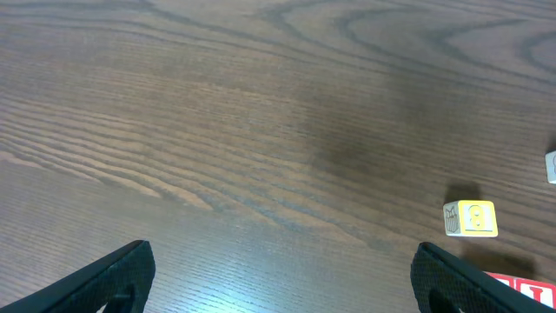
How far into the scene is the surface at <380, 108>, counting from the camera in centimetres? around 30.9cm
What's the range from the camera to the surface at <225, 166> in centimetres? around 30.9cm
Looking at this photo, what's the depth of the surface at <445, 301> in centimetres? around 7.9cm
At what distance from the camera does the surface at <263, 182> appear in centimetres? around 30.0cm
Find the depth of the surface at <107, 41>. Measure in centimetres. around 37.5cm
For this image, determine the depth of the surface at <109, 134>. Measure in centimetres. around 33.5cm
Distance from the surface at <380, 108> to the surface at <225, 166> in centimetres? around 18.1cm
How much is the distance from the surface at <109, 134> to the surface at <13, 97> in centimetres? around 15.5cm
